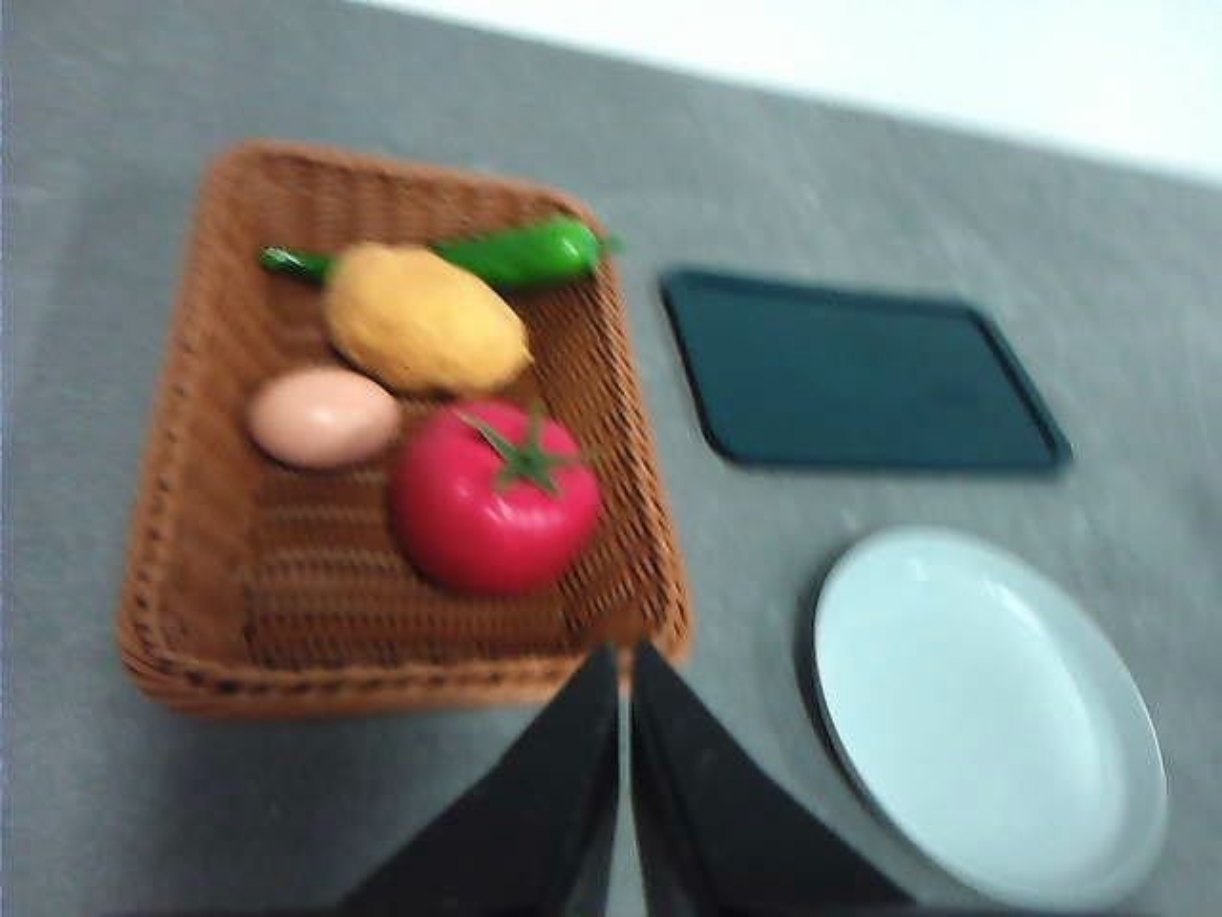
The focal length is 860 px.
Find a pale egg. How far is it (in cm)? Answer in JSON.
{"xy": [319, 419], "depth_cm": 35.7}
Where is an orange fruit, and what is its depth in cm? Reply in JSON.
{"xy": [424, 318], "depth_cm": 38.4}
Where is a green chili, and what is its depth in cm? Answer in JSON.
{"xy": [520, 251], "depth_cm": 43.9}
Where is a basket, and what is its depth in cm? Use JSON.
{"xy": [212, 631], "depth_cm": 31.3}
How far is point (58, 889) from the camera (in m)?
0.27
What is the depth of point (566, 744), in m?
0.09
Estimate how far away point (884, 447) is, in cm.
53.1
